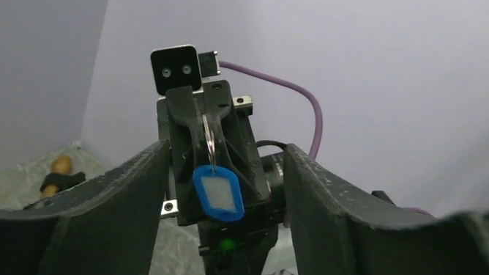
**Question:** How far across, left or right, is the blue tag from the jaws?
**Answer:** Left 3 millimetres

